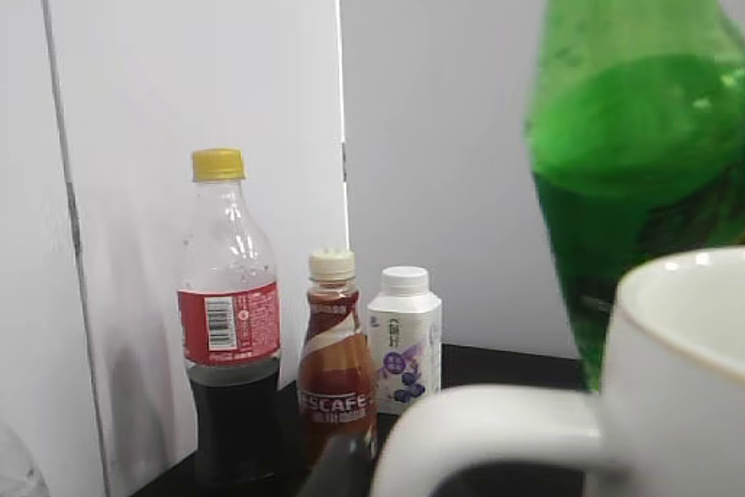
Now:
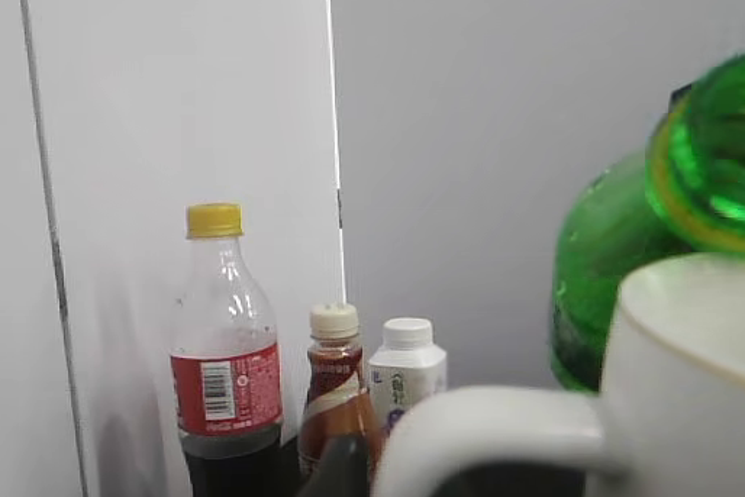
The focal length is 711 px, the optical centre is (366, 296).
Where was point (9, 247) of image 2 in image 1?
[26, 183]
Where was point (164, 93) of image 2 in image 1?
[173, 39]
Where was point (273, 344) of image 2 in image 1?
[272, 282]
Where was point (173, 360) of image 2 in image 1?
[179, 294]
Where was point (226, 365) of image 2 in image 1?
[229, 300]
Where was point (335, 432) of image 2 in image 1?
[332, 369]
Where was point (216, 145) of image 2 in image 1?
[223, 91]
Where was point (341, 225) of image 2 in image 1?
[345, 178]
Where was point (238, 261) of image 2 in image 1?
[240, 203]
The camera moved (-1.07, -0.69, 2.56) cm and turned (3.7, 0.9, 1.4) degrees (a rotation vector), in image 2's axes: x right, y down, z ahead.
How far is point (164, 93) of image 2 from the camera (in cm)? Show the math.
Match in image 1: (173, 39)
Lens distortion: small
Corrected for the turn = (173, 39) rotated by (-3.7, -0.9, -1.4) degrees = (160, 94)
Parallax in x = 160 - 164 = -4 px, too small to triangulate
Estimated depth: about 47.9 cm
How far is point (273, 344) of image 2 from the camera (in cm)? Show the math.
Match in image 1: (272, 282)
Lens distortion: small
Corrected for the turn = (272, 282) rotated by (-3.7, -0.9, -1.4) degrees = (261, 330)
Parallax in y = 330 - 344 = -14 px
Pixels from centre = 330 - 296 = 34 px
Depth = (focal length * move down - pixels from centre * move ahead) / parallax = (711 * (-0.69) - 34 * 2.56) / (-14) = (-490.59 - 87.04) / (-14) = -577.63 / (-14) = 41.3 cm
